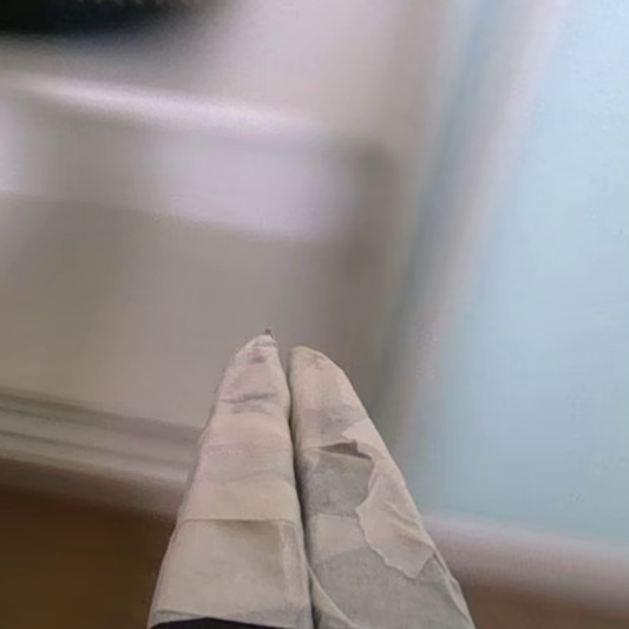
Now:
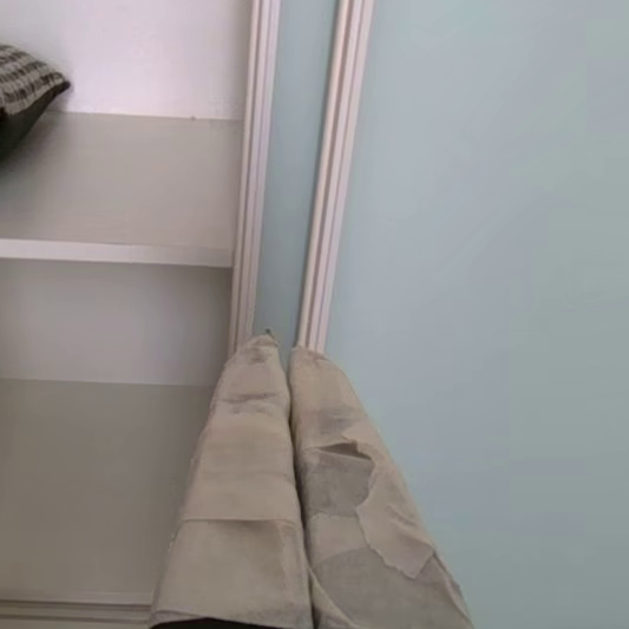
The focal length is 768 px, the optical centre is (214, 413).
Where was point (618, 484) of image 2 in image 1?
out of view
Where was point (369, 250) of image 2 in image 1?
[543, 160]
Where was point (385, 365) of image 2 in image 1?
[536, 270]
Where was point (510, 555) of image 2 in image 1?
[621, 459]
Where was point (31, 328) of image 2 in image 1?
[192, 173]
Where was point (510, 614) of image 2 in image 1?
[609, 510]
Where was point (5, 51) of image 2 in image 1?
out of view
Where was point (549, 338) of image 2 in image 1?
out of view
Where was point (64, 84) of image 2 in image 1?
out of view
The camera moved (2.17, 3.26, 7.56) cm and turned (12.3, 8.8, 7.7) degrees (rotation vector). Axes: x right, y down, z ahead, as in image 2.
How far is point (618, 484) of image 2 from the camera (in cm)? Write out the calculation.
Match in image 1: out of view, so can't triangulate
Estimated depth ≈ 67.8 cm
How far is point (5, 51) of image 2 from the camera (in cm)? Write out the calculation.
Match in image 1: out of view, so can't triangulate
Estimated depth ≈ 86.4 cm
